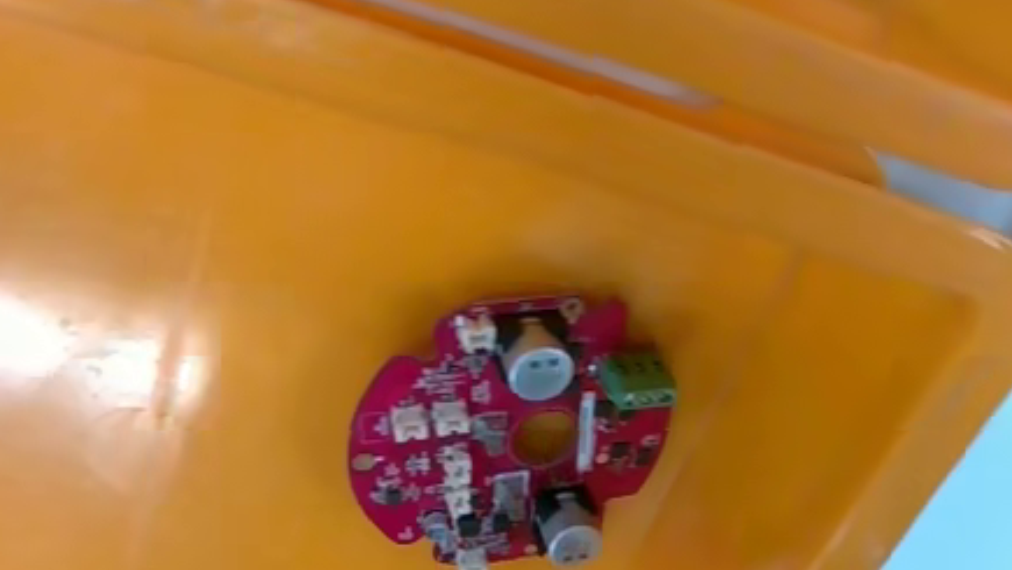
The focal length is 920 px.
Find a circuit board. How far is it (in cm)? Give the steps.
Position in the image: (510, 429)
Edges: (350, 459), (672, 412)
Span in pixels = sqrt((672 - 350)^2 + (459 - 412)^2) = 325 px
Real span: about 9.1 cm
Distance = focal length * real span / span in pixels = 920 * 9.1 / 325 = 25.8 cm
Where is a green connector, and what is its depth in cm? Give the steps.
Position in the image: (631, 382)
Edges: (604, 385), (671, 376)
Span in pixels = sqrt((671 - 604)^2 + (385 - 376)^2) = 68 px
Real span: about 1.8 cm
Distance = focal length * real span / span in pixels = 920 * 1.8 / 68 = 24.4 cm
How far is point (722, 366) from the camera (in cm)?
25.8
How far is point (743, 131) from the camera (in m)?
0.156
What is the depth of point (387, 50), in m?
0.142
